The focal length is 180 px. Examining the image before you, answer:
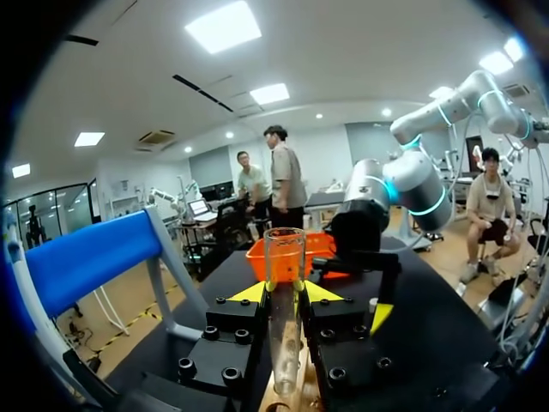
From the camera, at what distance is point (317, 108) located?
3.435m

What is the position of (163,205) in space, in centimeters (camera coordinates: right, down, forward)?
(-341.7, -26.7, 436.8)

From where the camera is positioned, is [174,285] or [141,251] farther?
[174,285]

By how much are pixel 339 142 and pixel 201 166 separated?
442.1 centimetres

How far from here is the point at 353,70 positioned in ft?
6.517

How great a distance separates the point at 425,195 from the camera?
0.262 meters

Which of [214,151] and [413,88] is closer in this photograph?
[413,88]

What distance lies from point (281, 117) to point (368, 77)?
2165 millimetres

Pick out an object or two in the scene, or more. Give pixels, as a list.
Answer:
- test tube [285,258]

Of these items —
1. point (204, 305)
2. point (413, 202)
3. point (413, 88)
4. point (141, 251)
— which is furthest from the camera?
point (413, 88)

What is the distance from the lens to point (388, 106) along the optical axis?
10.504 ft

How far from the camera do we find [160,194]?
2238 mm

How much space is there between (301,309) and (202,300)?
22.5 cm

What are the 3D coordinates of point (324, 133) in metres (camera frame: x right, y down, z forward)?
(1.180, -2.350, 4.802)

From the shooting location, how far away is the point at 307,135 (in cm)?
486.2

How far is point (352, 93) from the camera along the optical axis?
2851 millimetres

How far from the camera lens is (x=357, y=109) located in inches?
139.64

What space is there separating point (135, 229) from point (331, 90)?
3635 mm
